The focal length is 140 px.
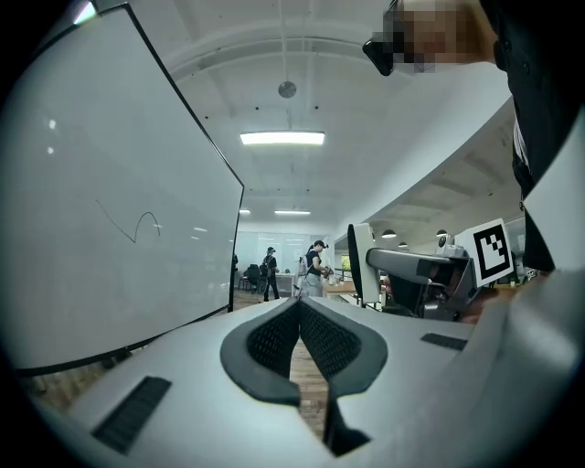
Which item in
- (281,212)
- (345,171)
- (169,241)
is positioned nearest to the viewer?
(169,241)

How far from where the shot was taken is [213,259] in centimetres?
72.0

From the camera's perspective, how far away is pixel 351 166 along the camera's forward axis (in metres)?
3.353

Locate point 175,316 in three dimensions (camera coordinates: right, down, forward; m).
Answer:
(-0.493, 0.356, 0.415)

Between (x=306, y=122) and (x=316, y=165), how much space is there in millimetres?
1348

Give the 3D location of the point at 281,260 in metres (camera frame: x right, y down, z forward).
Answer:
(-0.469, 1.119, 5.158)

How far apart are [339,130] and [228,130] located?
2.248 meters

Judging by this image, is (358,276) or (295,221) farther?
(295,221)

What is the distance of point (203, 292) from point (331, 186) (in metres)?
4.487

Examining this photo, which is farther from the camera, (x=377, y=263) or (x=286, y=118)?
(x=286, y=118)

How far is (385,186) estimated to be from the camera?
2.314 m

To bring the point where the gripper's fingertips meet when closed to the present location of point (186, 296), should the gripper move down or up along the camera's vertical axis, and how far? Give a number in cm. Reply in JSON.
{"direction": "down", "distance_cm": 23.8}

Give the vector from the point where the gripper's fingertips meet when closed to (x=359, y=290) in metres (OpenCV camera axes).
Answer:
(0.080, 0.026, 0.059)

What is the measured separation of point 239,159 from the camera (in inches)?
125.25

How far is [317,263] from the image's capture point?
7.835 feet

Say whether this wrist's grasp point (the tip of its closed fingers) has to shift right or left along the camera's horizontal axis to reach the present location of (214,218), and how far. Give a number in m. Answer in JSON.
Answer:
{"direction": "left", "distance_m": 0.462}

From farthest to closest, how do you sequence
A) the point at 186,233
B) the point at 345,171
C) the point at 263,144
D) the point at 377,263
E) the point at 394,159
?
the point at 345,171 > the point at 263,144 > the point at 394,159 > the point at 186,233 > the point at 377,263

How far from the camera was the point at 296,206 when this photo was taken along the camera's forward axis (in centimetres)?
571.0

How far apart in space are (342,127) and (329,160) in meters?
0.993

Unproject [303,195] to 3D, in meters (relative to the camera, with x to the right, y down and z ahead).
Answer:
(0.323, -1.359, 5.019)

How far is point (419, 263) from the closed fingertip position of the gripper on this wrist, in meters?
0.131

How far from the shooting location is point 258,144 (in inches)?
108.71

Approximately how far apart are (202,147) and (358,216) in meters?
3.579

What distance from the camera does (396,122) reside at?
1830 mm

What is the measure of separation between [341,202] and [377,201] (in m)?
2.648

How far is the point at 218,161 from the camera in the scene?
2.312 ft

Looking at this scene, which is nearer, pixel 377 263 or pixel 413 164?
pixel 377 263
